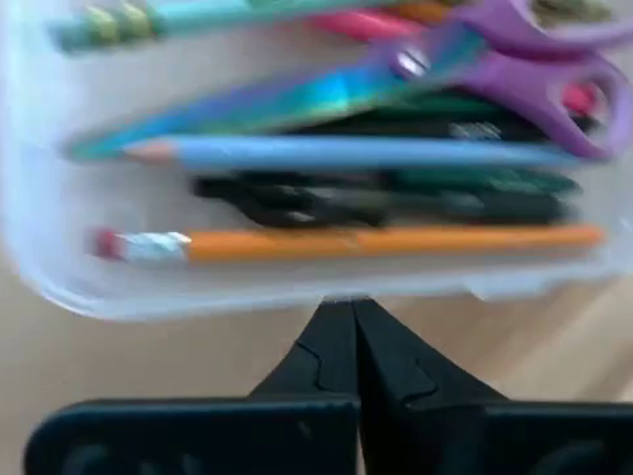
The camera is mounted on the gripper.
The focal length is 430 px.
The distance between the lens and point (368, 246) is eleven centimetres.
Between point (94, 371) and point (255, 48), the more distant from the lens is point (255, 48).
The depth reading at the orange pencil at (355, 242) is eleven centimetres.
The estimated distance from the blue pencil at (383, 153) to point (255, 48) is five centimetres.
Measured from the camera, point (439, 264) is thirteen centimetres away.
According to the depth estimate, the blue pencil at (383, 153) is eleven centimetres from the camera.
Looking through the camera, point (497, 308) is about fifteen centimetres away.
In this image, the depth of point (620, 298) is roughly eighteen centimetres.
